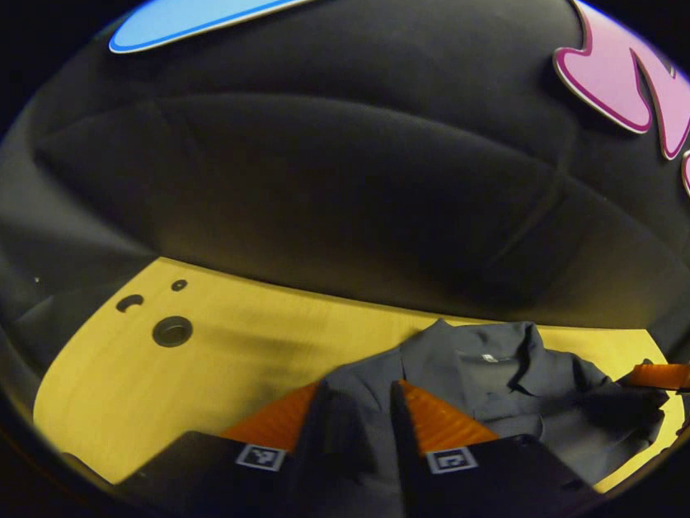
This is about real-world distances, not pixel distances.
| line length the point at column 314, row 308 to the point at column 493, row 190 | 24.7 centimeters |
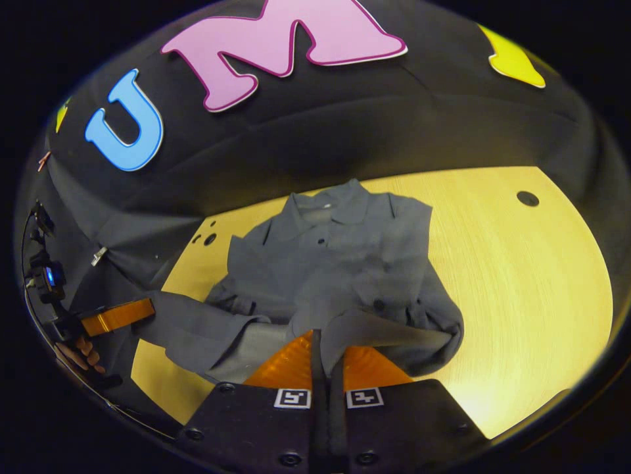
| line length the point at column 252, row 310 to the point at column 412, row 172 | 45.4 centimeters |
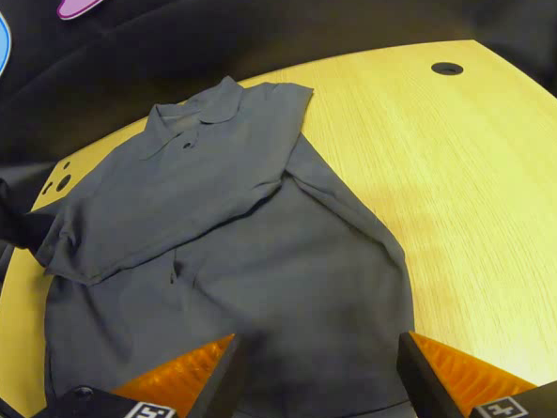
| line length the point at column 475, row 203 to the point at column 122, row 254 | 38.7 centimeters |
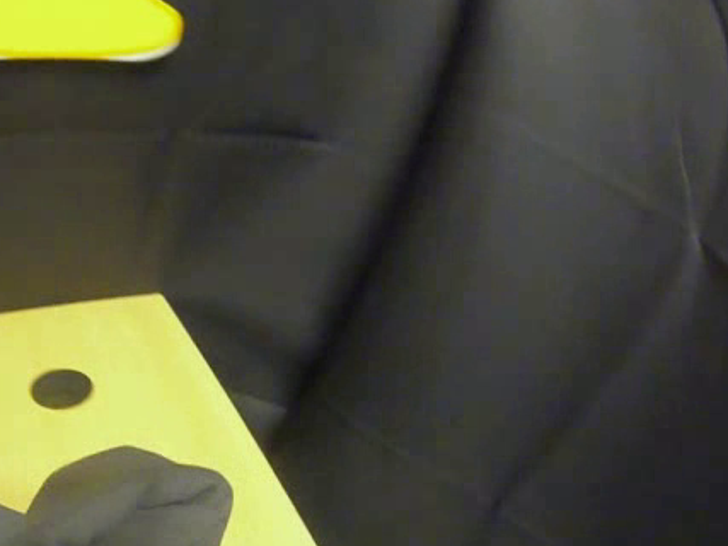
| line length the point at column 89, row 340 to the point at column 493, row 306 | 40.1 centimeters |
